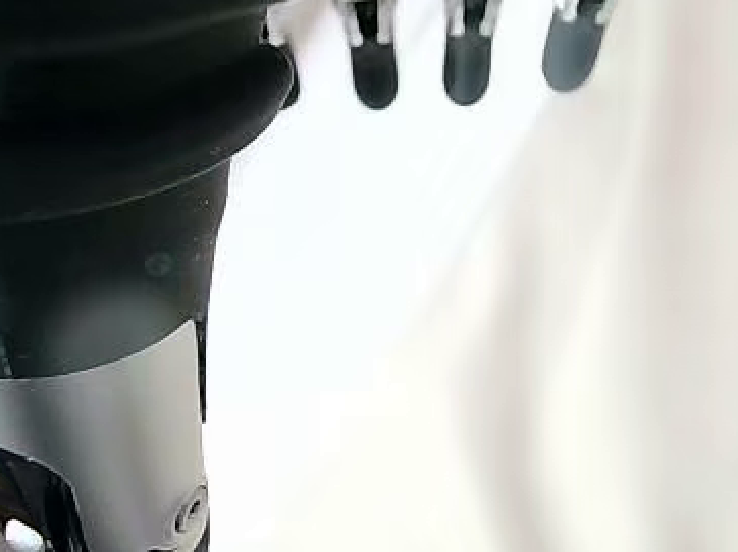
Q1. Estimate how far from the lens pixel (151, 445) is. In cm, please.
A1. 7.5

Q2. How far away from the viewer does pixel (66, 520) sit? In cm, please.
A2. 7.6

Q3. Camera-to-pixel (76, 504) range? In cm, please.
A3. 7.5

Q4. Does pixel (123, 302) sit beyond the 4 centimeters mark from the camera?
A4. yes

